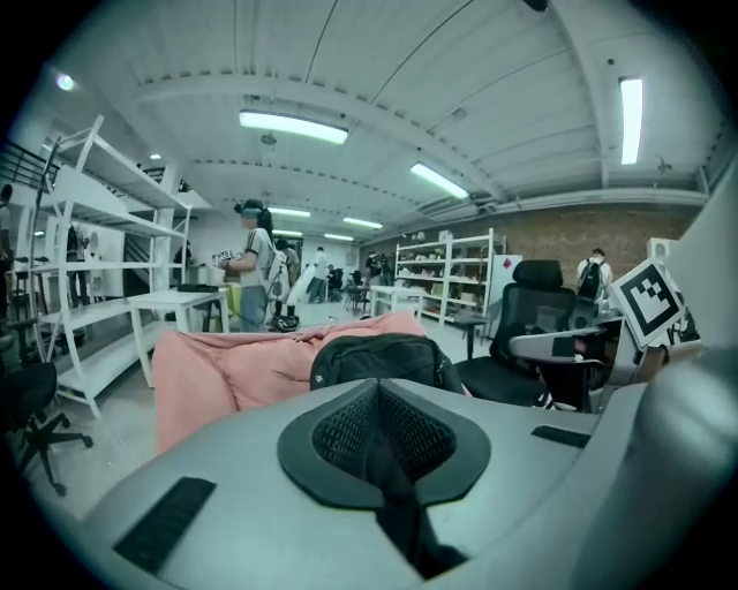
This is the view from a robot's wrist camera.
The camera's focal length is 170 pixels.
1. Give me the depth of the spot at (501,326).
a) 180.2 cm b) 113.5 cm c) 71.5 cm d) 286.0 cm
b
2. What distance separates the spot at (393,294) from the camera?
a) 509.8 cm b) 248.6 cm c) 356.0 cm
b
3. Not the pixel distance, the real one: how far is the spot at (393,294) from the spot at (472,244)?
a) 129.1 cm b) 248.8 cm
b
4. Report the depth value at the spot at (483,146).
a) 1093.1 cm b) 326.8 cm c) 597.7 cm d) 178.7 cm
d
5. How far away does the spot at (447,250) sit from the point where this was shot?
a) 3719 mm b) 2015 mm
a
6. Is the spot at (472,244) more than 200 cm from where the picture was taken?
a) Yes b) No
a
